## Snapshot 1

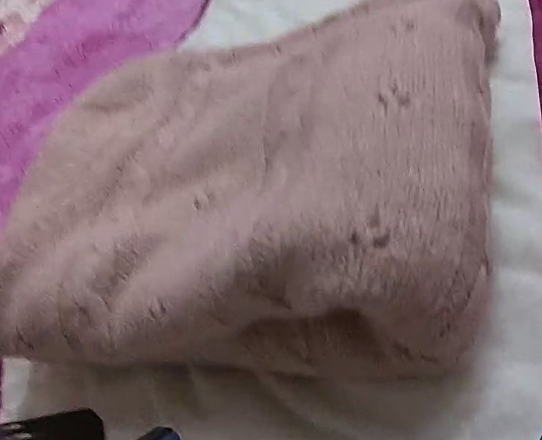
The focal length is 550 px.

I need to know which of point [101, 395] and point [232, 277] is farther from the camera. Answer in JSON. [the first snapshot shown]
{"answer": "point [101, 395]"}

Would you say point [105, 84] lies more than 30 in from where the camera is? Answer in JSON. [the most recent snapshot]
{"answer": false}

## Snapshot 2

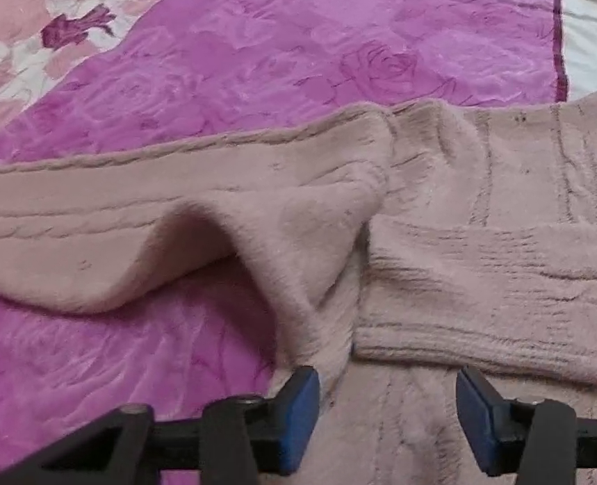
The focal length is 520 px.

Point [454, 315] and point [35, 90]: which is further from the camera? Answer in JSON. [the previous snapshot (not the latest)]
{"answer": "point [35, 90]"}

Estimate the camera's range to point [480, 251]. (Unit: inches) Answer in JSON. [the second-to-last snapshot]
{"answer_in": 5.7}

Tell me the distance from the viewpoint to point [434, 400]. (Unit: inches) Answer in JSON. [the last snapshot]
{"answer_in": 7.1}

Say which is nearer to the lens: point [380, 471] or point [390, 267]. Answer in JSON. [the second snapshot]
{"answer": "point [380, 471]"}

